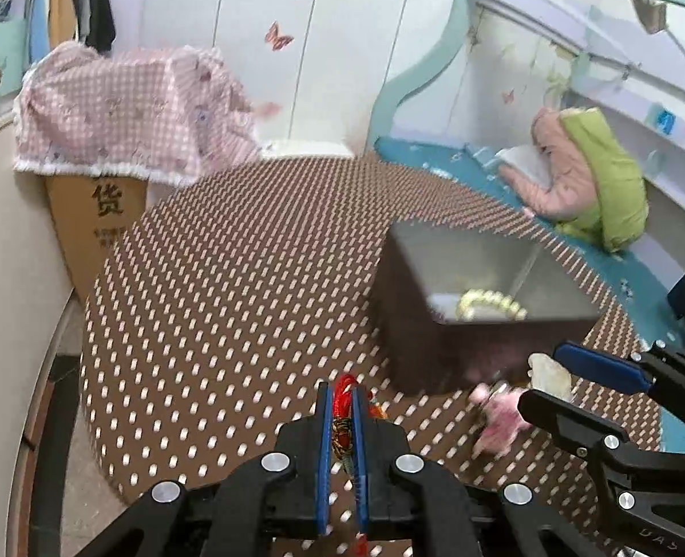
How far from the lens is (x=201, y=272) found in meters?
0.27

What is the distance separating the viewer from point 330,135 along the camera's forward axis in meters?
1.60

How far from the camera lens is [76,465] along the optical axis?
653 mm

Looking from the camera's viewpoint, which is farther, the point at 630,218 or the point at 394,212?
the point at 630,218

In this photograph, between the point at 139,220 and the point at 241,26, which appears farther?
the point at 241,26

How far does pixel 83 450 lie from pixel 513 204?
1.75 meters

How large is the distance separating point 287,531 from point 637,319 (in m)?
1.28

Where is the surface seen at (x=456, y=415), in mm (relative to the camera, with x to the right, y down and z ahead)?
(73, 85, 202)

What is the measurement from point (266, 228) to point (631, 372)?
0.32m

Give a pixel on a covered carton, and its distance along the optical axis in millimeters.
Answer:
(112, 207), 862 millimeters

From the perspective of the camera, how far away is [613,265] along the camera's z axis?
1.13 meters

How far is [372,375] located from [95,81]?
955 millimetres

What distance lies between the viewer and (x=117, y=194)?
84.2cm

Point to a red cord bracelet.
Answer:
[343, 424]

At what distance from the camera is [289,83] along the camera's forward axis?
1.40 m

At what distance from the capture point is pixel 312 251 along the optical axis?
1.026 feet

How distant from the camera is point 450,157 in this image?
1601 mm

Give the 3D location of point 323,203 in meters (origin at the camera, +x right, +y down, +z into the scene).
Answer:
(-0.021, -0.085, 0.392)

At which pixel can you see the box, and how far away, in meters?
[478,310], 0.177 meters
